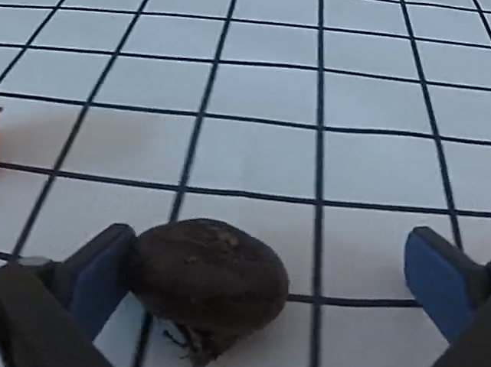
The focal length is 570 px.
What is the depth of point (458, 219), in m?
0.191
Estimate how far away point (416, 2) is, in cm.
32.7
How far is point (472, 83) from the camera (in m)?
0.261
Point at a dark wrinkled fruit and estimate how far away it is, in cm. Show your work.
Location: (201, 274)
Edge pixels: (167, 224), (250, 333)
Apparent span = sqrt((250 - 167)**2 + (333 - 224)**2) = 137 px
True span ~ 3.2 cm
Depth = focal length * true span / apparent span = 570 * 3.2 / 137 = 13.3 cm
